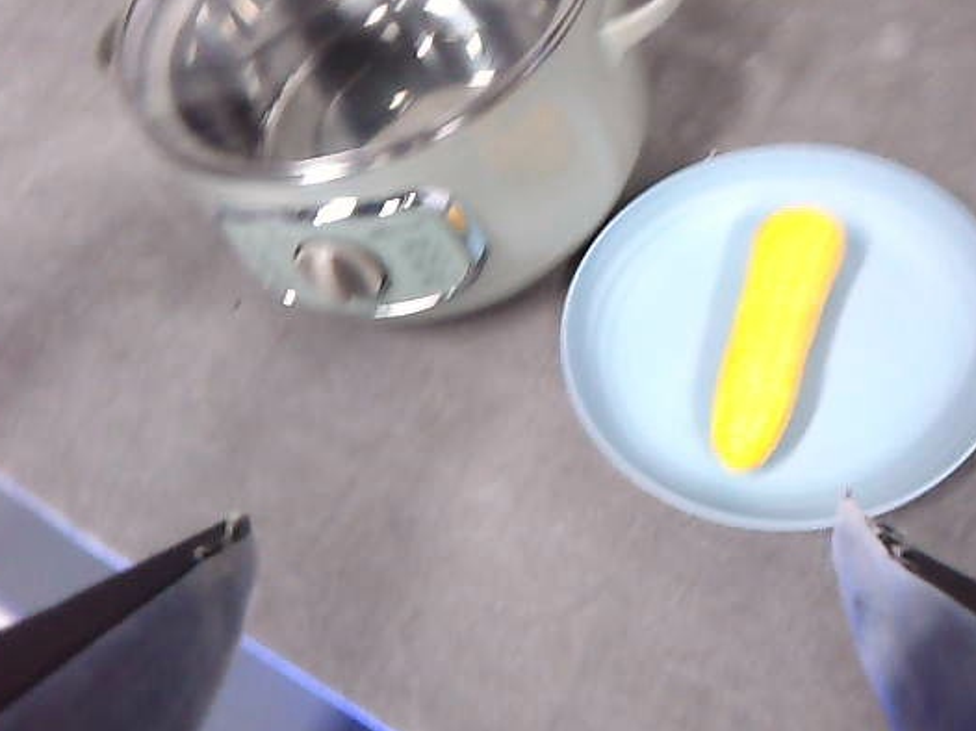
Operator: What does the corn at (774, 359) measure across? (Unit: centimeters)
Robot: 3.6 cm.
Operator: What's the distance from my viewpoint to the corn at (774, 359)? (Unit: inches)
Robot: 14.3 in.
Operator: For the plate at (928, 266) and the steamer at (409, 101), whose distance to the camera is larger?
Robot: The steamer.
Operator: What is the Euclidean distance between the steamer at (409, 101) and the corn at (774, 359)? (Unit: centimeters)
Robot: 27.3 cm.
